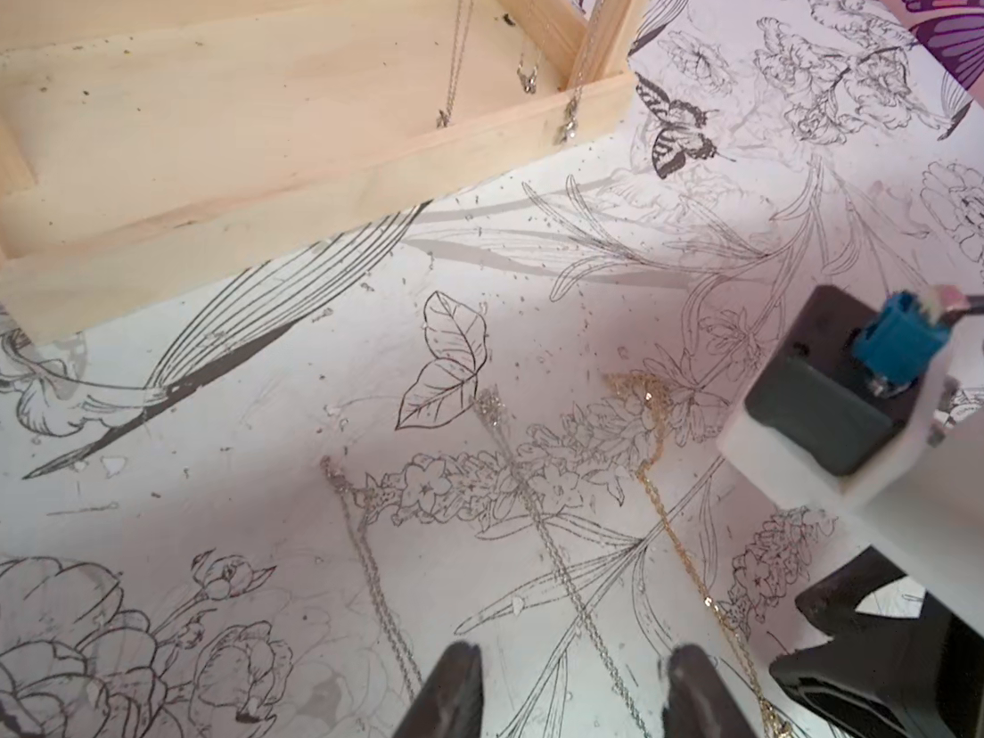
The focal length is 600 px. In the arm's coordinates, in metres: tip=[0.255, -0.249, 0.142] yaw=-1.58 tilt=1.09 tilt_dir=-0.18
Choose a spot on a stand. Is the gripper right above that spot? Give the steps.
Stand: pixel (269, 83)
Spot straight below the gripper: (452, 728)
Error right in the image ≈ -0.124 m
Error up in the image ≈ 0.263 m
Image right, in the arm's axes = (cos(yaw), sin(yaw)) = (cos(-1.58), sin(-1.58)) = (-0.009, -1.000)
Image up, in the arm's axes = (-sin(yaw), cos(yaw)) = (1.000, -0.009)
Move = error right * image right + error up * image up = -0.124 * (-0.009, -1.000) + 0.263 * (1.000, -0.009) = (0.264, 0.122) m
Target = tip + move = (0.255, -0.249) + (0.264, 0.122) = (0.519, -0.127) m
Distance to move = sqrt(0.264^2 + 0.122^2) = 0.291 m
Lined up (within 0.02 m)? 0.291 >= 0.02, so no
